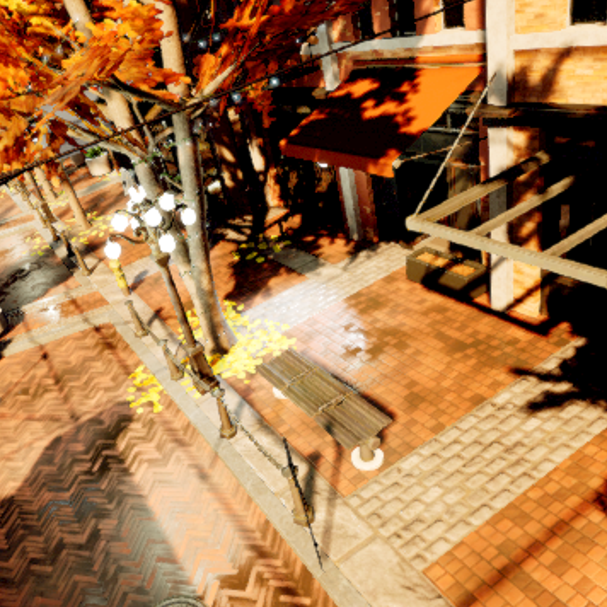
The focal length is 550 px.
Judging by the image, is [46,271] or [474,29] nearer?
[474,29]

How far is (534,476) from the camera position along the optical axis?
6829 millimetres

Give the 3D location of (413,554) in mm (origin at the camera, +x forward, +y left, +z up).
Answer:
(6184, -1180, -2786)

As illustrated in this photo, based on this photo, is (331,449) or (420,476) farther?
(331,449)

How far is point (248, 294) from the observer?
11.9 meters

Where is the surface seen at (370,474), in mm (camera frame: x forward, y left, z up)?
(7235, -839, -2238)

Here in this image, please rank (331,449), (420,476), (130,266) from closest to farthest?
(420,476) < (331,449) < (130,266)

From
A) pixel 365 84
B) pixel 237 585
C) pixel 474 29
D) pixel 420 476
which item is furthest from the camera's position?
pixel 365 84

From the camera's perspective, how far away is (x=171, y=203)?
7806 millimetres

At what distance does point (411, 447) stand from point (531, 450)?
141cm

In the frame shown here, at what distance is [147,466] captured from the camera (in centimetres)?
817

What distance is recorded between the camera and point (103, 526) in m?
7.32

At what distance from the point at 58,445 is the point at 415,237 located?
28.0ft

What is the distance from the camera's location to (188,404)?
29.6 ft

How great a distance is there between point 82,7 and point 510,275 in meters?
7.72

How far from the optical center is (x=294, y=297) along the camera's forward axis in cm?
1141

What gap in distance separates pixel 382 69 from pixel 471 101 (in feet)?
7.37

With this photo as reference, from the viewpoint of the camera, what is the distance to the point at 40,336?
1207 cm

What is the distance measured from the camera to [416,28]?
929 centimetres

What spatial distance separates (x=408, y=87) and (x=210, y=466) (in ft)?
22.4

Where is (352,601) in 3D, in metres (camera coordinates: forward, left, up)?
(5.81, -0.49, -3.15)

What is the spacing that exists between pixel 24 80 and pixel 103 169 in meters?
19.5

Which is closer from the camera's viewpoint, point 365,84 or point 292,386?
point 292,386
